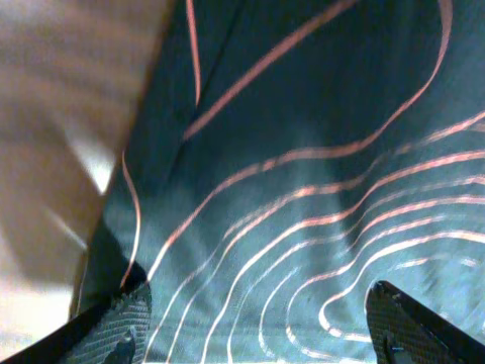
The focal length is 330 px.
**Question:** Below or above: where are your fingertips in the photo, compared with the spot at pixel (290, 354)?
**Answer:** above

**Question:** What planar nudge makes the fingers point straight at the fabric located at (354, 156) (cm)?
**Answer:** 2.8 right; 3.7 up

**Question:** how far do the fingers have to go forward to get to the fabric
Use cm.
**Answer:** 1.9

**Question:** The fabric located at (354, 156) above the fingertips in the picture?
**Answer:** yes

